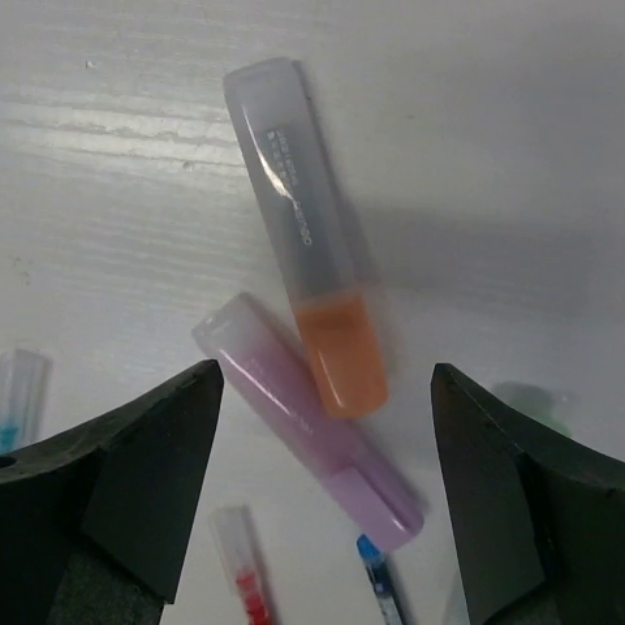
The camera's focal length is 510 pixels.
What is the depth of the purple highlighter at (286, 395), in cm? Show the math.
Physical size ≈ 11.5 cm
Endpoints: (216, 311), (408, 541)
Size in pixels = √((408 - 216)² + (541 - 311)²) = 300 px
Depth = focal length × physical size / size in pixels = 510 × 11.5 / 300 = 19.6 cm
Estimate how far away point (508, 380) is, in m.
0.187
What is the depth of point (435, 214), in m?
0.170
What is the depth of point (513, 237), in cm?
17.1
